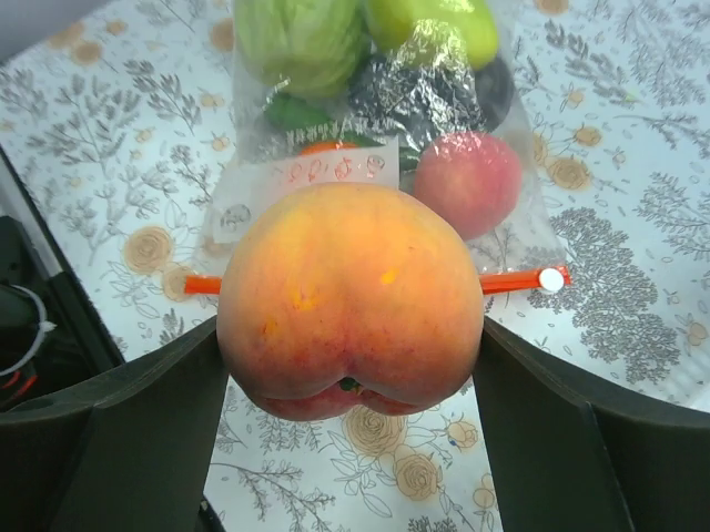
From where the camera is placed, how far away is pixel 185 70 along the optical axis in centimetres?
39.2

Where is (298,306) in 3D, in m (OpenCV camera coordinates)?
(-0.014, 0.009, 0.108)

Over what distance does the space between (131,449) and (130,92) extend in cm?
39.7

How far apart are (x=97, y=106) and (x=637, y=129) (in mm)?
460

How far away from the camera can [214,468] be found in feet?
0.93

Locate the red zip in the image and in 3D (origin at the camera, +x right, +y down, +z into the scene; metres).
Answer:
(510, 280), at (0.109, 0.007, 0.306)

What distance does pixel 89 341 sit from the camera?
316 mm

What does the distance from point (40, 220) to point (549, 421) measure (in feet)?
1.34

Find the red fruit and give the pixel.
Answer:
[467,184]

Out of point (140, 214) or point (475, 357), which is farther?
point (140, 214)

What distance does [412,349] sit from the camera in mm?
110

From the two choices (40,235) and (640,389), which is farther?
(40,235)

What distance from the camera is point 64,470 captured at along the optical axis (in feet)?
0.21

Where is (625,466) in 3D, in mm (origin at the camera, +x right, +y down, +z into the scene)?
(40, 29, 63)

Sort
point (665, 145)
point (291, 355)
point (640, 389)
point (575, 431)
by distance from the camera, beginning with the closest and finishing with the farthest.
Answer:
1. point (575, 431)
2. point (291, 355)
3. point (640, 389)
4. point (665, 145)

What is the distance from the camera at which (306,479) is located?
27.8 centimetres

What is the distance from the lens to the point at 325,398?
124 millimetres

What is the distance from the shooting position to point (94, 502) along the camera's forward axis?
0.07 meters

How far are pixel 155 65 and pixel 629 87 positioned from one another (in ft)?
1.36
